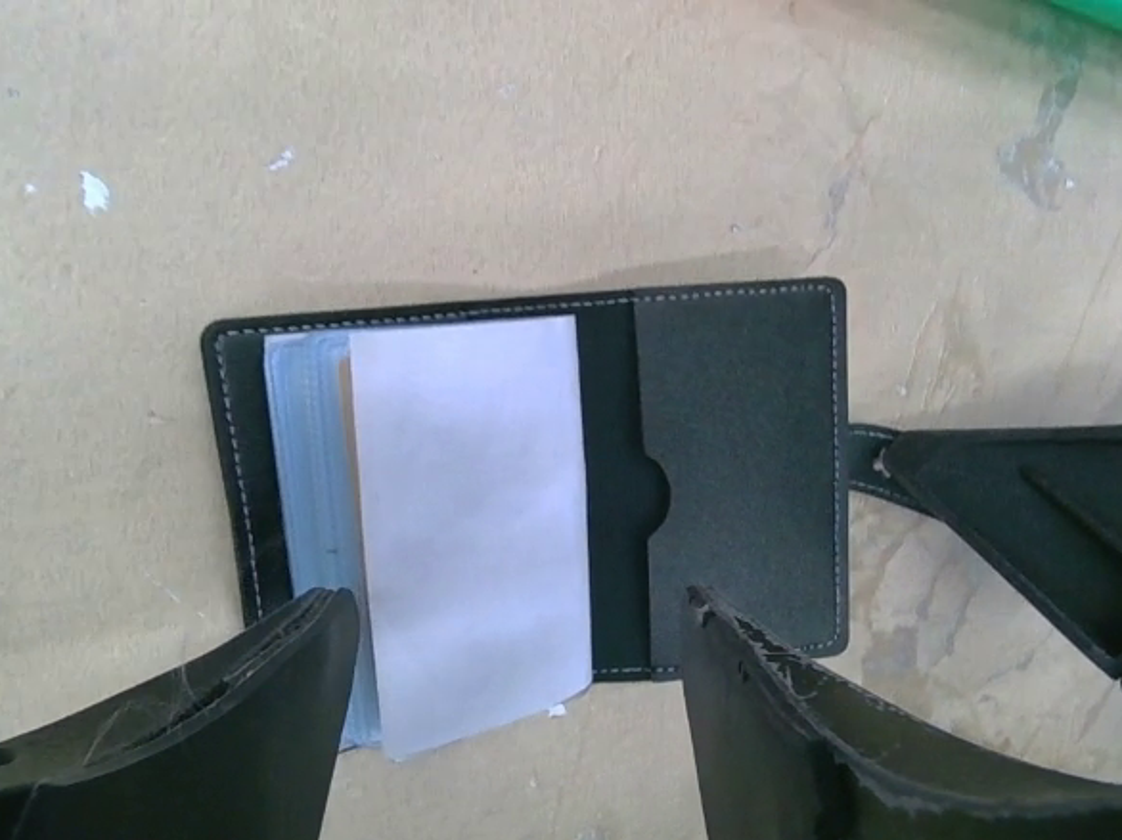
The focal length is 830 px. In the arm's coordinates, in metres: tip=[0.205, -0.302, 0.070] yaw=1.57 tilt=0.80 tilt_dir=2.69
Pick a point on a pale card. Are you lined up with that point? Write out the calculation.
Pale card: at (471, 519)
Spot straight below the gripper: (453, 559)
Error right in the picture ≈ 0.005 m
Error up in the picture ≈ 0.008 m
Picture right, in the arm's axes = (cos(yaw), sin(yaw)) = (cos(1.57), sin(1.57)) = (0.001, 1.000)
Picture up, in the arm's axes = (-sin(yaw), cos(yaw)) = (-1.000, 0.001)
Move = error right × picture right + error up × picture up = 0.005 × (0.001, 1.000) + 0.008 × (-1.000, 0.001) = (-0.008, 0.005) m
Goal = tip + move = (0.205, -0.302) + (-0.008, 0.005) = (0.197, -0.297) m
Distance to move = √((-0.008)² + 0.005²) = 0.009 m
Lined up (within 0.02 m)? 0.009 < 0.02, so yes
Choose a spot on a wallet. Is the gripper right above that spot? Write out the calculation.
Wallet: at (740, 481)
Spot straight below the gripper: (453, 559)
Error right in the picture ≈ 0.078 m
Error up in the picture ≈ 0.013 m
Picture right, in the arm's axes = (cos(yaw), sin(yaw)) = (cos(1.57), sin(1.57)) = (0.001, 1.000)
Picture up, in the arm's axes = (-sin(yaw), cos(yaw)) = (-1.000, 0.001)
Move = error right × picture right + error up × picture up = 0.078 × (0.001, 1.000) + 0.013 × (-1.000, 0.001) = (-0.013, 0.078) m
Goal = tip + move = (0.205, -0.302) + (-0.013, 0.078) = (0.192, -0.224) m
Distance to move = √((-0.013)² + 0.078²) = 0.079 m
Lined up (within 0.02 m)? 0.079 ≥ 0.02, so no
